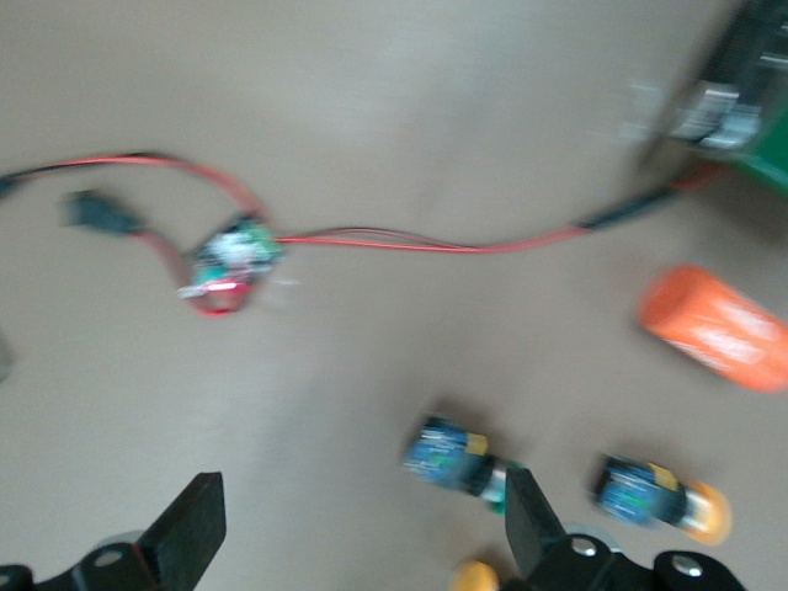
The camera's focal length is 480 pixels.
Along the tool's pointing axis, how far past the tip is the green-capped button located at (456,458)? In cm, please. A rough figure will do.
Approx. 14 cm.
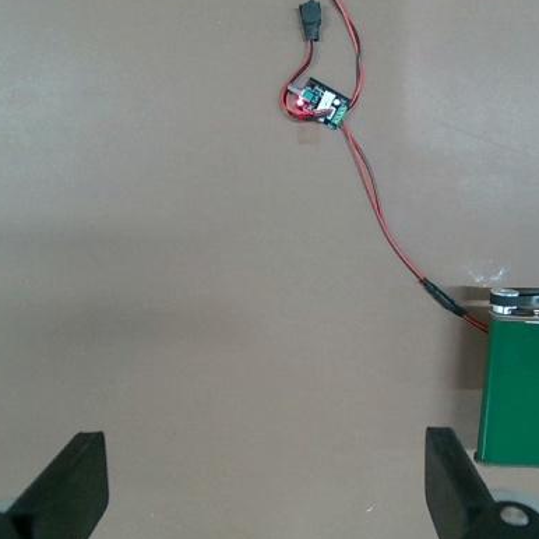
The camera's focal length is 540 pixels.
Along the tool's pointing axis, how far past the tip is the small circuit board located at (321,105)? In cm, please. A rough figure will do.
Approx. 40 cm.
